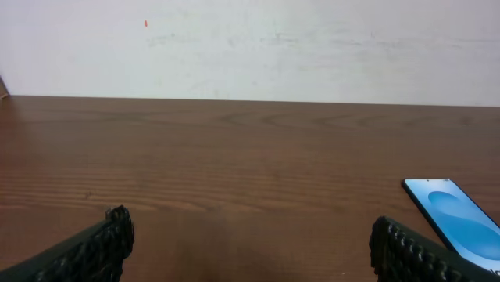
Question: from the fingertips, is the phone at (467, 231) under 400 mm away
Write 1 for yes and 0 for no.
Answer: 1

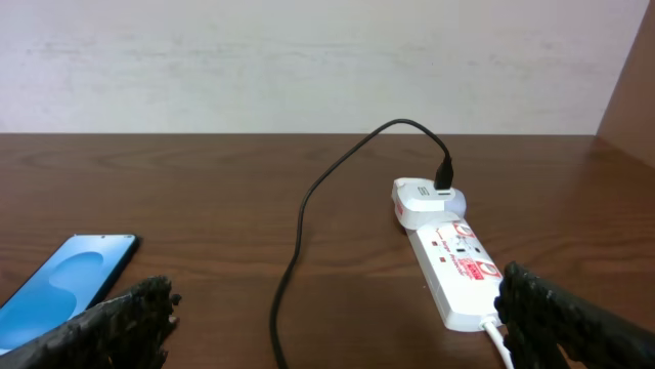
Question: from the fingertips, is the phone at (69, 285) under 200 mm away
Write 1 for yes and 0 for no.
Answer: 0

